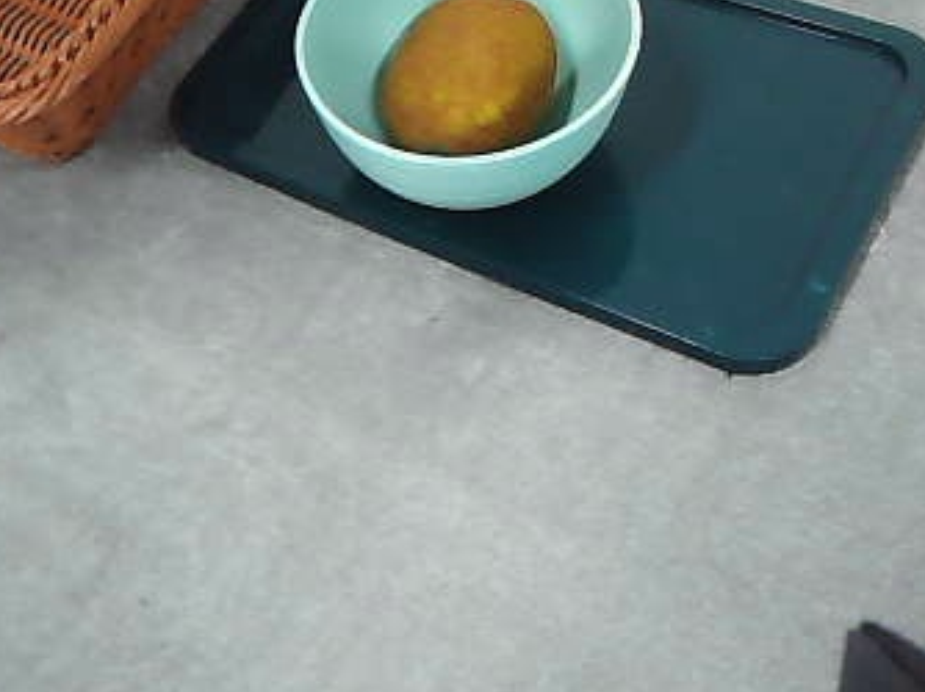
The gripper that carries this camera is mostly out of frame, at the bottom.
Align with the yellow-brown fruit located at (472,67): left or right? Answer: right
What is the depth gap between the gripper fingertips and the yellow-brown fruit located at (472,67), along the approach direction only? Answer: roughly 34.5 cm
